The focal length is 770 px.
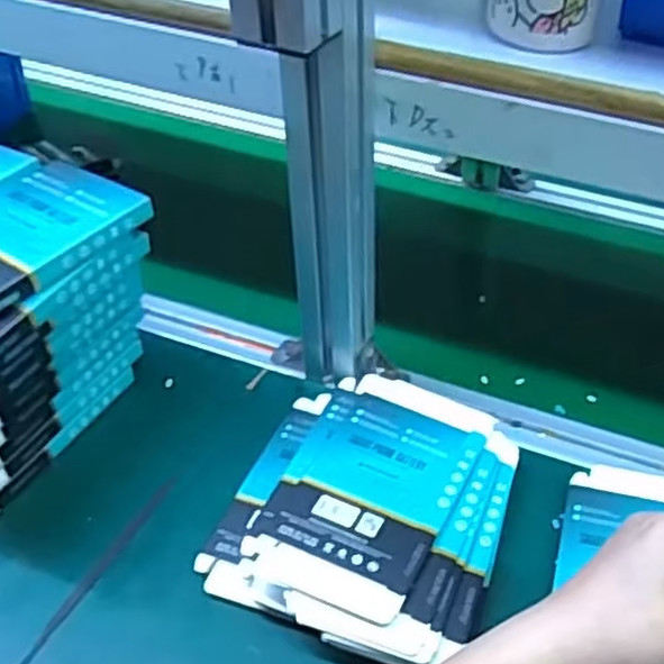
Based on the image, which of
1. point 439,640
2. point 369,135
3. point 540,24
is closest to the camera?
point 439,640

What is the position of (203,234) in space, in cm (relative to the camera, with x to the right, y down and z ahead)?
(-14.0, -10.5, 91.8)

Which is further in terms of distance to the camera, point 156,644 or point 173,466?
point 173,466

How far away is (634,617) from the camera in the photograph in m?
0.302

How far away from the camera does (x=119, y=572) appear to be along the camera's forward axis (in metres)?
0.456

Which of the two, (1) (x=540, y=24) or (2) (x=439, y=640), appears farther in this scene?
(1) (x=540, y=24)

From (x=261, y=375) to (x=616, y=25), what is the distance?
0.331m

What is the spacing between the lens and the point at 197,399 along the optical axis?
0.574m

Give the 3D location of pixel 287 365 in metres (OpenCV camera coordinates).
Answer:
(-0.033, 0.027, 0.595)

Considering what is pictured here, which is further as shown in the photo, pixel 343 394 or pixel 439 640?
pixel 343 394

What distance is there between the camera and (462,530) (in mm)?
436

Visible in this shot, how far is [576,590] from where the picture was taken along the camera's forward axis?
0.320 metres

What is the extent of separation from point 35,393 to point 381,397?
0.216 metres

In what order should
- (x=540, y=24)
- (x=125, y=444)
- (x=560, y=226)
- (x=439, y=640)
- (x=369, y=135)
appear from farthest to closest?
(x=560, y=226)
(x=125, y=444)
(x=369, y=135)
(x=540, y=24)
(x=439, y=640)

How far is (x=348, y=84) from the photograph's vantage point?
0.443 m

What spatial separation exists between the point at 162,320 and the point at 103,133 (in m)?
0.395

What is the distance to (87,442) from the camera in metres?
0.543

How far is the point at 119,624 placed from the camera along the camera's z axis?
0.430 meters

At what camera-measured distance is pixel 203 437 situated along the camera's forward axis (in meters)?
0.539

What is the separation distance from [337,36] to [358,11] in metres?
0.021

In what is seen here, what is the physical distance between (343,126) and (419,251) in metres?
0.428

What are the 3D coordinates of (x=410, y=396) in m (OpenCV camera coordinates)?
(0.054, 0.044, 0.519)
